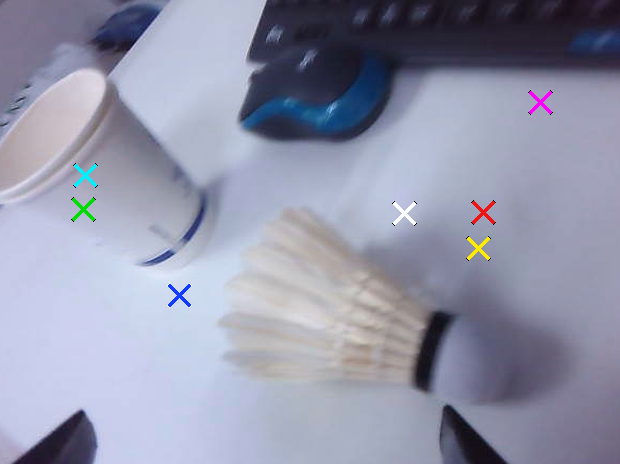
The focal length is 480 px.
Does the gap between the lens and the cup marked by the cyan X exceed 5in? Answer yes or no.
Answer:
Yes.
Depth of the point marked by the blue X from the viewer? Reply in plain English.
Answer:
Looks like 9.9in.
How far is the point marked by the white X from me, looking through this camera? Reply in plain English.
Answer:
Estimated at 8.2in.
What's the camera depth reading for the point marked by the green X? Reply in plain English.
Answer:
8.5in.
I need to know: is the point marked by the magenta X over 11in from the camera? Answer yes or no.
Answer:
No.
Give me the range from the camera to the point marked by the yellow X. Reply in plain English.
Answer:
Roughly 7.2in.
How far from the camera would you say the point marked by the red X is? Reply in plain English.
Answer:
7.5in.
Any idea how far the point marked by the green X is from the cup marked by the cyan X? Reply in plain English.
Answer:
Best guess: 0.7in.
